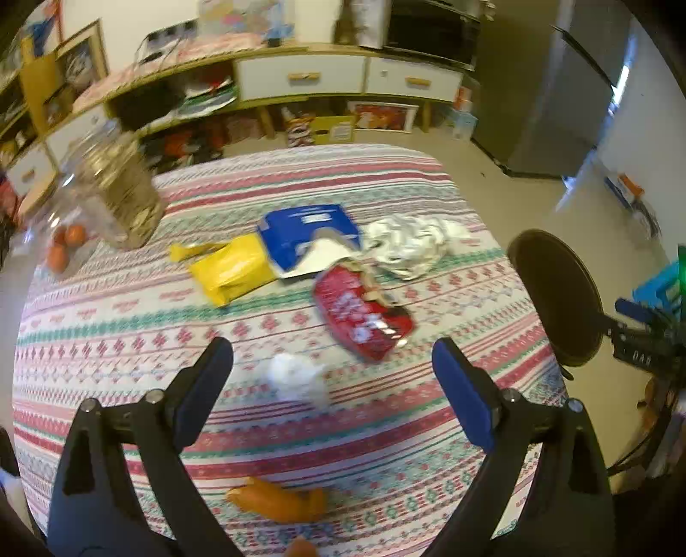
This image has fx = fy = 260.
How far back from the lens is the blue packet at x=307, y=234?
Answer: 24.8 cm
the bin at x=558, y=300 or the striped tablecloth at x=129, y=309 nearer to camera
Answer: the striped tablecloth
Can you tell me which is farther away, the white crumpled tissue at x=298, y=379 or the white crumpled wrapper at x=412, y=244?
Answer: the white crumpled wrapper
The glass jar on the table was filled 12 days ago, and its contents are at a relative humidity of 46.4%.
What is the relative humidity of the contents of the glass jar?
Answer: The relative humidity of the jar's contents is 46.4%.
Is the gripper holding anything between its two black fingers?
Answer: No, the gripper is not holding anything.
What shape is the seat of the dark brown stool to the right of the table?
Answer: Round
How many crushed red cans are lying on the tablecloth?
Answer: There is one crushed red can on the tablecloth.
